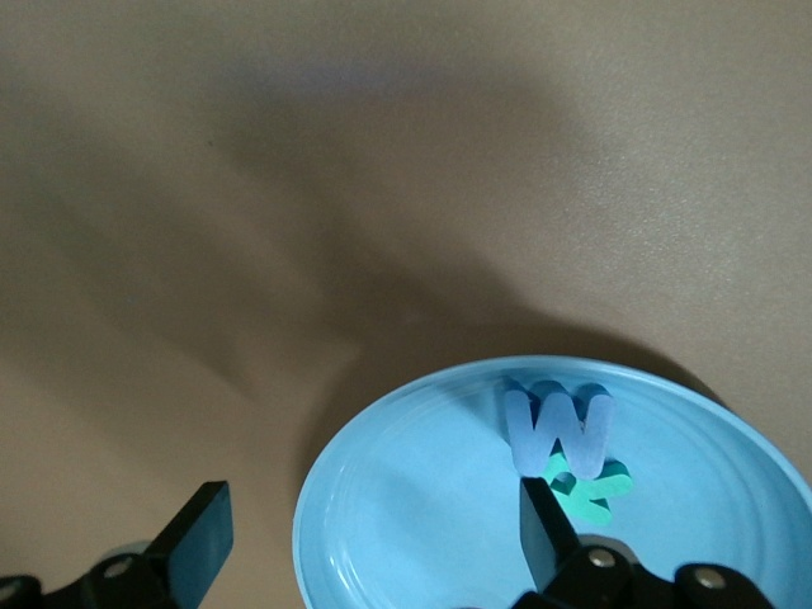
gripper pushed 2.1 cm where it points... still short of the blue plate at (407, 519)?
yes
